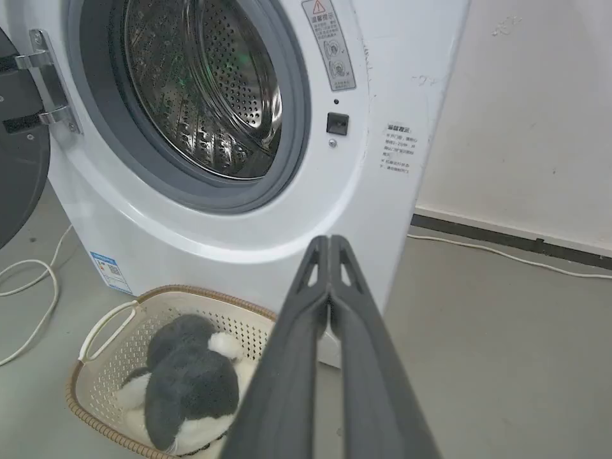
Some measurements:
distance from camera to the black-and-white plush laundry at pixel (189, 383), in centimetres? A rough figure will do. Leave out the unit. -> 46
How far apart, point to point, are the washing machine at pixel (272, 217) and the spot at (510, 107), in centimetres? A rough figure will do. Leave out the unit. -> 64
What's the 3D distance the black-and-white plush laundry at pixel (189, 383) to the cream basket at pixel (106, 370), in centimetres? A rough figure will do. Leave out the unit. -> 15
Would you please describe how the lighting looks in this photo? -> The lighting is fairly even and soft, with no harsh shadows.
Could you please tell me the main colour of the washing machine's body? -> White.
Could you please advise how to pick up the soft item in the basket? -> Grip it gently around its middle.
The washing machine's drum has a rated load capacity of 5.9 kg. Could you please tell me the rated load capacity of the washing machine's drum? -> The drum's rated load capacity is 5.9 kg.
